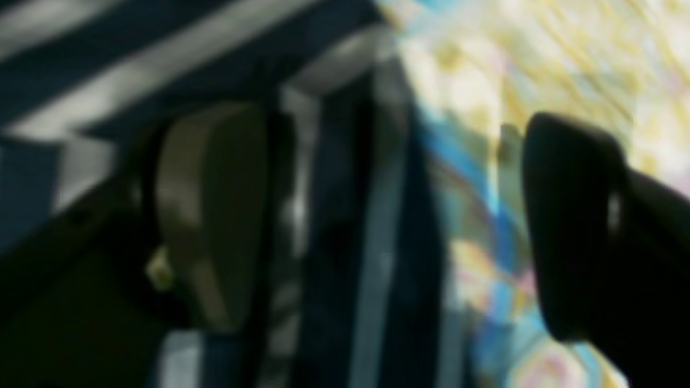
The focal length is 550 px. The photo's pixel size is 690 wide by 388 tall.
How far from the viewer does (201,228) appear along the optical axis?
0.086m

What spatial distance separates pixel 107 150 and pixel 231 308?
6.8 cm

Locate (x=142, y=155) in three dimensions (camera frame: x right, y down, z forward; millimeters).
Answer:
(-31, -6, 88)

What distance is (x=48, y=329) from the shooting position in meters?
0.069

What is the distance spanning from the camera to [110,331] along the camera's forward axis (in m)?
0.080

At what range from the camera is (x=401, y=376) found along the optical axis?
0.534 feet

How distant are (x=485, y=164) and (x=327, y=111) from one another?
0.050 metres

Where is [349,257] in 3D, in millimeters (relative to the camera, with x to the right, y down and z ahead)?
(2, 18, 156)

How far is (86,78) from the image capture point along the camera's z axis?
0.138 metres

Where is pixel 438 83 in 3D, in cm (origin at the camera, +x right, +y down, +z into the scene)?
(2.7, -3.2, 15.6)

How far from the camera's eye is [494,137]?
0.528 feet

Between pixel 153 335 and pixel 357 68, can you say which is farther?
pixel 357 68

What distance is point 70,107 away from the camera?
0.138 meters

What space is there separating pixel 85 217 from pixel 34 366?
0.85 inches

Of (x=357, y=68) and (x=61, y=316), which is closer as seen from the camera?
(x=61, y=316)

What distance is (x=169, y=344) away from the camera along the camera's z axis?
14.8cm

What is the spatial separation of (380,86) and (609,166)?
81 mm

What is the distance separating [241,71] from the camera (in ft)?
0.475

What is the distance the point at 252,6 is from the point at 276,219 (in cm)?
5.7

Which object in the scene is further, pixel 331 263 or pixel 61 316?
pixel 331 263
